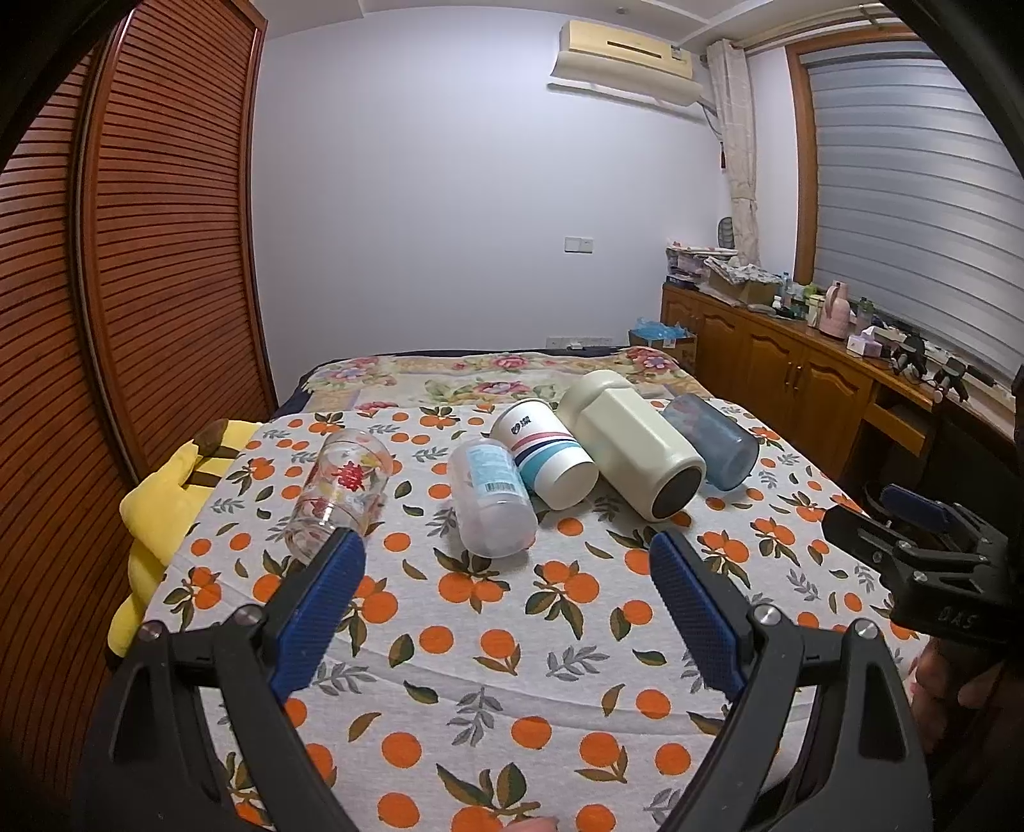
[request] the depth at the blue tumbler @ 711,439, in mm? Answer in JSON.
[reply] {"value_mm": 342}
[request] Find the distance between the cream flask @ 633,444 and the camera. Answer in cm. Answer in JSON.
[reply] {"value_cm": 30.2}
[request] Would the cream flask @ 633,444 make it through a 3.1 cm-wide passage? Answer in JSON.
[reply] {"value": false}
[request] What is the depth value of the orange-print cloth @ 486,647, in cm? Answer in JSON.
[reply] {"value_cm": 20.7}
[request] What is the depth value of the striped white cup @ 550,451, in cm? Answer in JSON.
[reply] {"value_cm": 31.2}
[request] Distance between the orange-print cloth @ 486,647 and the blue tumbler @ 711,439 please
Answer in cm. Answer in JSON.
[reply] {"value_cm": 27.4}
